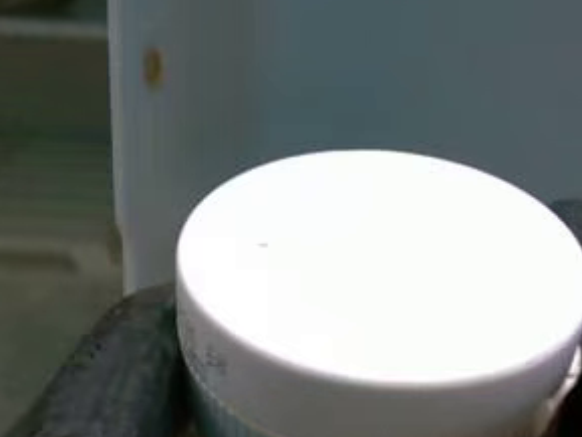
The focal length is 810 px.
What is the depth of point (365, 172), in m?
0.087
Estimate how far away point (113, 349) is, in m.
0.073
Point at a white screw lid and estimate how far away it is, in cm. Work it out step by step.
Pixel: (383, 305)
Endpoints: (182, 342), (576, 342)
Apparent size = 576 - 182 = 394 px
Physical size: about 3.3 cm
Depth = focal length * physical size / apparent size = 810 * 3.3 / 394 = 6.8 cm
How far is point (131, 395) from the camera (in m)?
0.067
